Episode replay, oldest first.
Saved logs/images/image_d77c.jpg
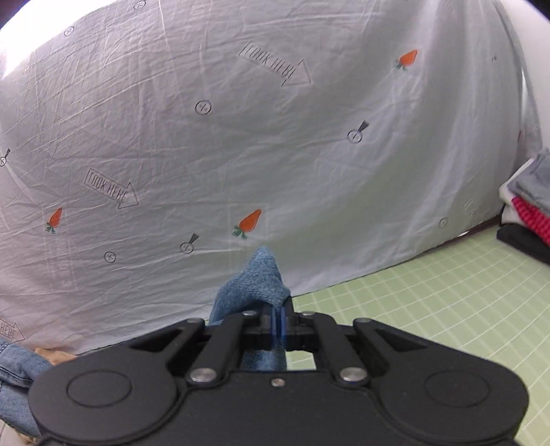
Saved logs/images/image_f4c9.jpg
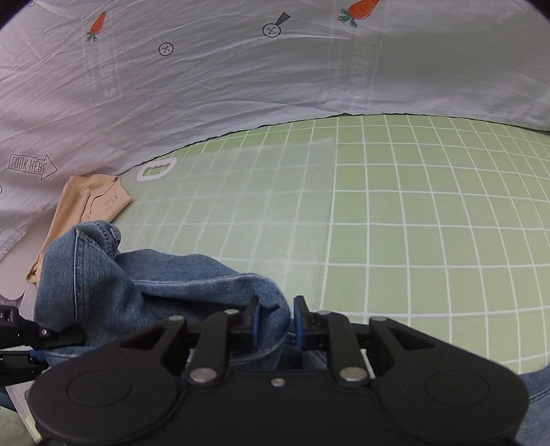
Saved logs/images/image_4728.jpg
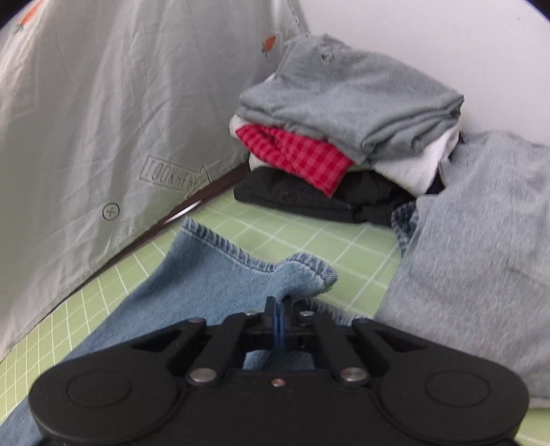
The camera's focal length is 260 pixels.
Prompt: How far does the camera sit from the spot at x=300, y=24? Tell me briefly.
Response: It's about 36.7 cm away.

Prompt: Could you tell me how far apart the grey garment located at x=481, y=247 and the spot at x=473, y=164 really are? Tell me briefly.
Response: Best guess: 9.9 cm.

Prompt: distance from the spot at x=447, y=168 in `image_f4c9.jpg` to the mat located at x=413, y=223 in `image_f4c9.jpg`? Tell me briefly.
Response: It's about 10.3 cm.

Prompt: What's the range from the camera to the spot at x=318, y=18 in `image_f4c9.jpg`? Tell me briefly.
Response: The depth is 26.6 cm.

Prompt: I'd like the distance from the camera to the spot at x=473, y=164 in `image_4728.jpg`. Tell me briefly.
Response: Looks like 19.3 cm.

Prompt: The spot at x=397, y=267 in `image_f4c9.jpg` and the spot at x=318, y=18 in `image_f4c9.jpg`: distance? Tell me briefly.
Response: roughly 35.0 cm

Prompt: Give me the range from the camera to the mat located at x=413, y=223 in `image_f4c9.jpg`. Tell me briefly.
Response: It's 22.7 cm away.

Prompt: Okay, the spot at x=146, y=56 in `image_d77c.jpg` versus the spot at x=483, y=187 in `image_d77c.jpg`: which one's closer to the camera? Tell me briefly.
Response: The spot at x=146, y=56 in `image_d77c.jpg`, it seems.

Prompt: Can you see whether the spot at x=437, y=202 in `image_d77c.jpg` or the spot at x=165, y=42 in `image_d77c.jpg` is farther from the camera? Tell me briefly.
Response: The spot at x=437, y=202 in `image_d77c.jpg` is more distant.

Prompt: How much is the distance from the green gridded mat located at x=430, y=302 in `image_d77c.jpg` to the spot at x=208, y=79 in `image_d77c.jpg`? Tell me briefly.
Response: I'd say 57.8 cm.

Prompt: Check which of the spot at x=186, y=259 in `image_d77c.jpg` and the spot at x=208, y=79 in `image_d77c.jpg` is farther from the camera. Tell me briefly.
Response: The spot at x=186, y=259 in `image_d77c.jpg`, it's more distant.

